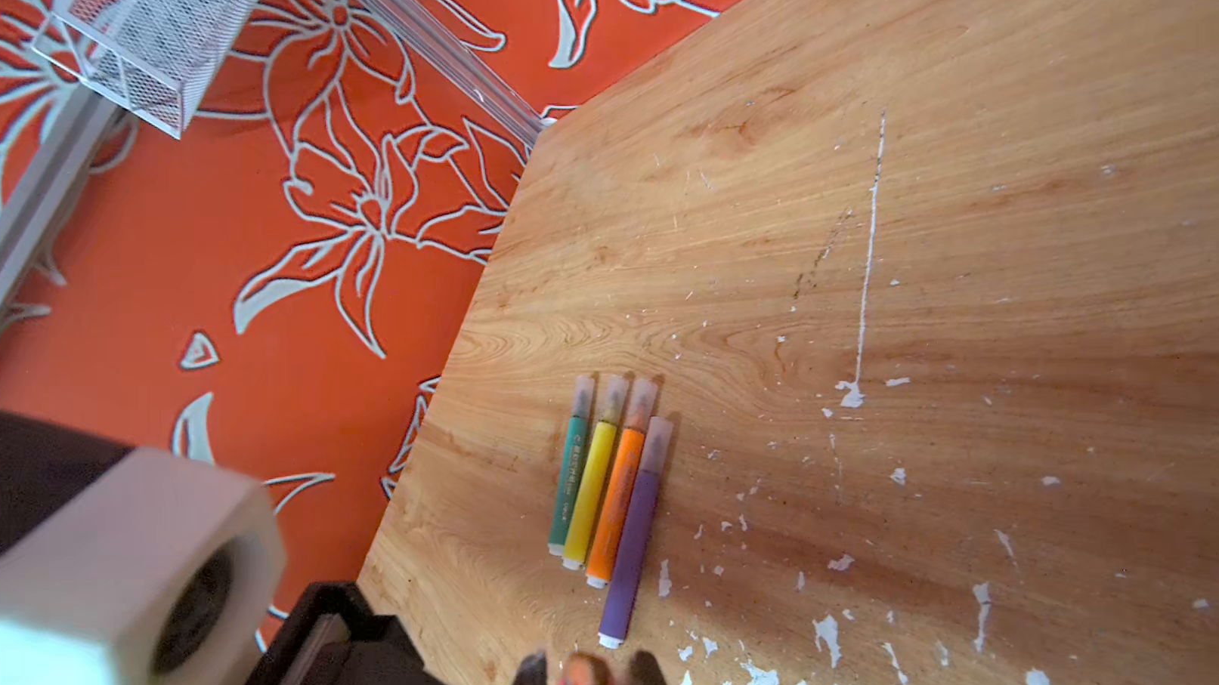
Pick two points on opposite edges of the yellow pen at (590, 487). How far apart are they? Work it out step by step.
Physical size ≈ 13.6 cm
Edge pixels: (570, 569), (619, 376)
Size in pixels = sqrt((619 - 570)^2 + (569 - 376)^2) = 199 px
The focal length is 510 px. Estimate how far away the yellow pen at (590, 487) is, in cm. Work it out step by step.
Distance = focal length * physical size / size in pixels = 510 * 13.6 / 199 = 34.9 cm
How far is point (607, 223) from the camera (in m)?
0.51
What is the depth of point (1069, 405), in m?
0.19
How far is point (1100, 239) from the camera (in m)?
0.20
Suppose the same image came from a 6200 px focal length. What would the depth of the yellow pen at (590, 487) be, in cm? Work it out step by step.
Distance = focal length * physical size / size in pixels = 6200 * 13.6 / 199 = 423.7 cm
